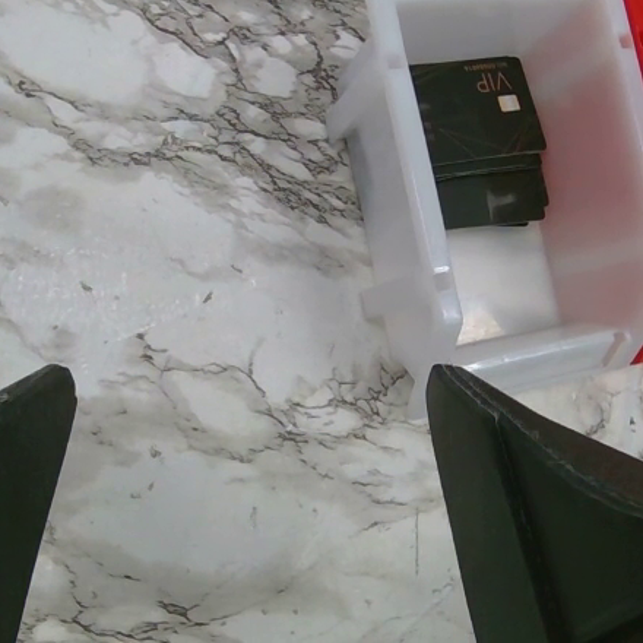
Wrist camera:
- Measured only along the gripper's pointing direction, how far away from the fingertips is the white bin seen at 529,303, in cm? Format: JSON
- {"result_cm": 13.1}
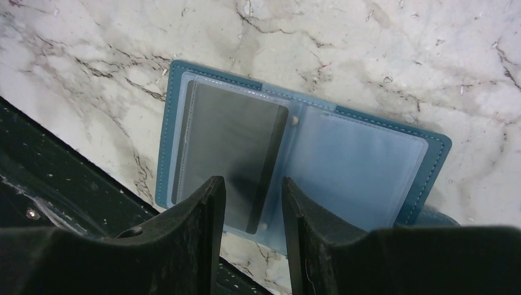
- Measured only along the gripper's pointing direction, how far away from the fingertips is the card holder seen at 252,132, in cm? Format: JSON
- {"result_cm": 2.8}
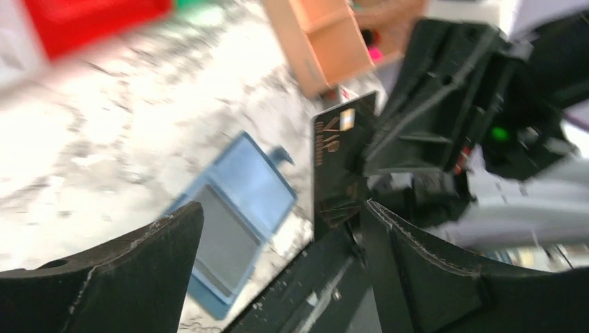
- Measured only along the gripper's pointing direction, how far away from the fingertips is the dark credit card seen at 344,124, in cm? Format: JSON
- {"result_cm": 3.9}
